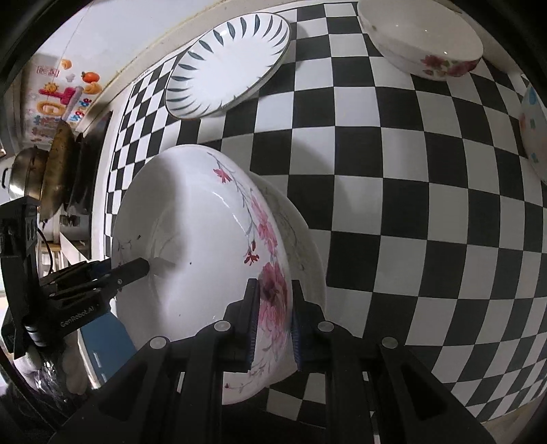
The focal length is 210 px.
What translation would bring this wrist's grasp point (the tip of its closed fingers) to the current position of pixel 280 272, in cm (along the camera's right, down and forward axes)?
(0.3, -1.7, -2.9)

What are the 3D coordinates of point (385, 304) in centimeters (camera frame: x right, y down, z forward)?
(8.6, 5.5, 13.7)

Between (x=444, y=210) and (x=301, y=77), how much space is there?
0.171m

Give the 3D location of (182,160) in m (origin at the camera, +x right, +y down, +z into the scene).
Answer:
(-0.065, -0.052, 0.138)

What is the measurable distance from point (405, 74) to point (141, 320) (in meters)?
0.345

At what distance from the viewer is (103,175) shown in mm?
340

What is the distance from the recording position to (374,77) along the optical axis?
133 millimetres

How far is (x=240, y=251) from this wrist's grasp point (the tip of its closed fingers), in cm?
3.6

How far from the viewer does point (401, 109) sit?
4.99 inches

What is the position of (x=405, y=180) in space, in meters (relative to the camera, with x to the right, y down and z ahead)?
(0.099, -0.039, 0.130)

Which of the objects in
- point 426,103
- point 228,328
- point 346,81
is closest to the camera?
point 228,328

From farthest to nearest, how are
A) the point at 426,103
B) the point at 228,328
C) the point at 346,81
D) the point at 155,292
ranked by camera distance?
the point at 155,292, the point at 346,81, the point at 426,103, the point at 228,328

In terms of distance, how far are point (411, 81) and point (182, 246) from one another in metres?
0.253

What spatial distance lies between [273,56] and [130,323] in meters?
0.317

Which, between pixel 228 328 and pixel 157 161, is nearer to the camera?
pixel 228 328

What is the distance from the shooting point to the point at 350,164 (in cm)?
14.7

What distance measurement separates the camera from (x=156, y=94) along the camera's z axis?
0.257m

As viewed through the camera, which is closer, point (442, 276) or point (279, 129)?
point (442, 276)

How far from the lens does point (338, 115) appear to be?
0.489 ft

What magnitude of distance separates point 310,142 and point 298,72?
0.083m

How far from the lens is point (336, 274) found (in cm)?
15.4

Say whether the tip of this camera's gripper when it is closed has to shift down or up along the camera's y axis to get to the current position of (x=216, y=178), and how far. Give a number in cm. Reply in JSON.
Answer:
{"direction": "up", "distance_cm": 7.5}

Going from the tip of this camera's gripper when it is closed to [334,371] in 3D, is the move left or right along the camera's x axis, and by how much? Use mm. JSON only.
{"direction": "right", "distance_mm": 18}

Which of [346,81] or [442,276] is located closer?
[442,276]

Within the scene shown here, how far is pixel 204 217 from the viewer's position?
0.158m

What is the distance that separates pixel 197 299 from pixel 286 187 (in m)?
0.120

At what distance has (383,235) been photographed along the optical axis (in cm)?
13.9
